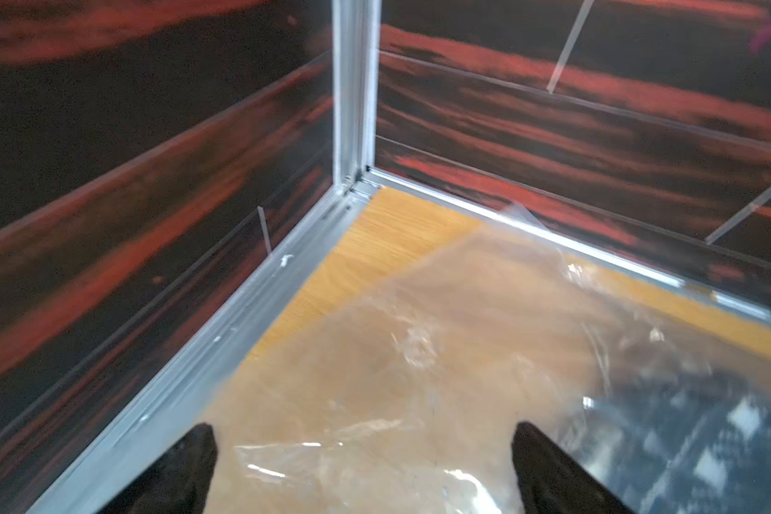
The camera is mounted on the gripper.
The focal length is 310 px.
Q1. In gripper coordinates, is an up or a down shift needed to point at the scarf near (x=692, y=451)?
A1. down

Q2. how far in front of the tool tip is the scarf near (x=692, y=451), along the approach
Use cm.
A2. 9.7 cm

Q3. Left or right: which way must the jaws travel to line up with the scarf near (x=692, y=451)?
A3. right

